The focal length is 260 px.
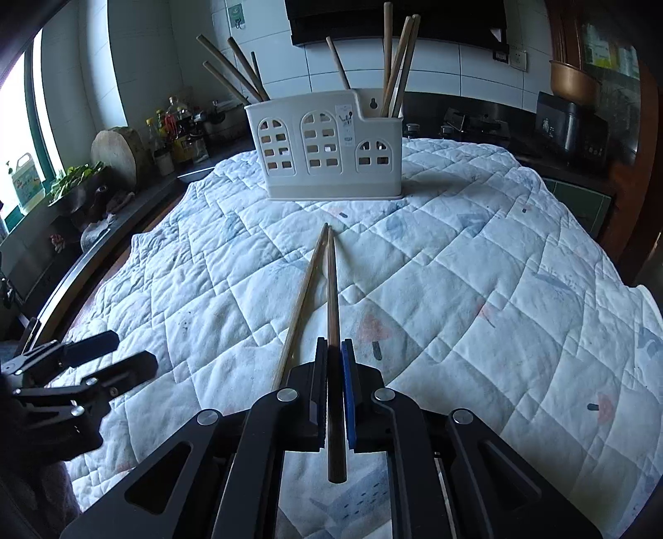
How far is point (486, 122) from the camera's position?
628mm

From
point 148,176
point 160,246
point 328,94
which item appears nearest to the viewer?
point 328,94

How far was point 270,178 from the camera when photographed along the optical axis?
0.330 meters

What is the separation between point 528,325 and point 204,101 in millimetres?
1452

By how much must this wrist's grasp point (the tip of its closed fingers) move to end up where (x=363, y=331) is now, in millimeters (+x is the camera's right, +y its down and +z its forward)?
(22, -1, 49)

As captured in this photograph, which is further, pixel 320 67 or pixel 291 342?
pixel 320 67

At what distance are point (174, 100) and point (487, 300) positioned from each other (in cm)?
110.9

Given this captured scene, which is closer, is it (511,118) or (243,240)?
(243,240)

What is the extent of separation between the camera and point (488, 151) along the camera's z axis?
1.482ft

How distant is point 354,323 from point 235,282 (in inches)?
4.90

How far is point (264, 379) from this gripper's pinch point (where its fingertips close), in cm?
6.3

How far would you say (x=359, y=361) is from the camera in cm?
16.1

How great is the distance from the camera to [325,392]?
3.47 inches

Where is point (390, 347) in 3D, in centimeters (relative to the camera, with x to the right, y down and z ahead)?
(4.1, 4.5, 16.7)

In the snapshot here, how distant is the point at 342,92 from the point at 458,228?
20.0cm

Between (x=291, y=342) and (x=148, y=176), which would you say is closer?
(x=291, y=342)

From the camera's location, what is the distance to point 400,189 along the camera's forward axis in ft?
1.010

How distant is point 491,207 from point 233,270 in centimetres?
32.8

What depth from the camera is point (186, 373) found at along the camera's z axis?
169 mm

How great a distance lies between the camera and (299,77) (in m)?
0.852

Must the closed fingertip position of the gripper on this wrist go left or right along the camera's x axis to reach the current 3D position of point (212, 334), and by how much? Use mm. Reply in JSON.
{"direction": "left", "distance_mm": 98}

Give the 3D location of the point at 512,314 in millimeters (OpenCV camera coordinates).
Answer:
(149, 26, 169)

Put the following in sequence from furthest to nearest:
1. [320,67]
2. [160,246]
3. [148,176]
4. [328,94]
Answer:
1. [320,67]
2. [148,176]
3. [160,246]
4. [328,94]

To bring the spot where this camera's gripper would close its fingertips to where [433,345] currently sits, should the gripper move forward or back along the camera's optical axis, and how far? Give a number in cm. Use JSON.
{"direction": "forward", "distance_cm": 3.4}

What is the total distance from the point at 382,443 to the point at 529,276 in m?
0.223

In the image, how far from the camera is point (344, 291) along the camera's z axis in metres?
0.210

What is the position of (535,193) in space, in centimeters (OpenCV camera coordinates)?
(34.0, -14.7, 30.3)
